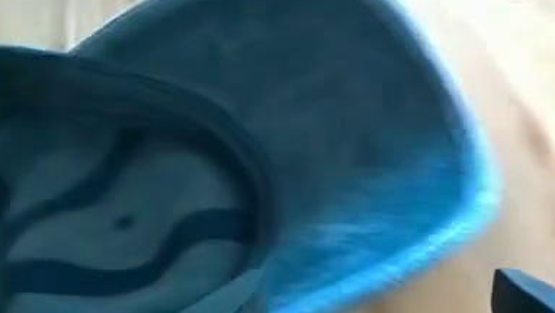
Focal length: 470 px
The arm's lateral step to align the jaws with the brim at x=350, y=147 is 8 millimeters to the left.
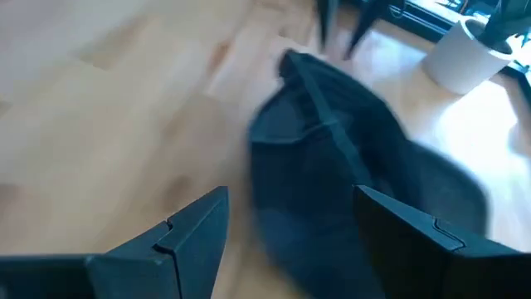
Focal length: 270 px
The arm's lateral step to align the jaws with the hat at x=348, y=175 is 41 millimeters to the right.
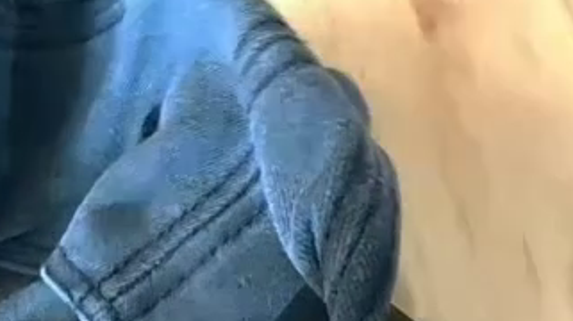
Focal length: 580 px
The arm's lateral step to align the jaws with the blue denim hat at x=170, y=229 is 38 millimeters to the left.
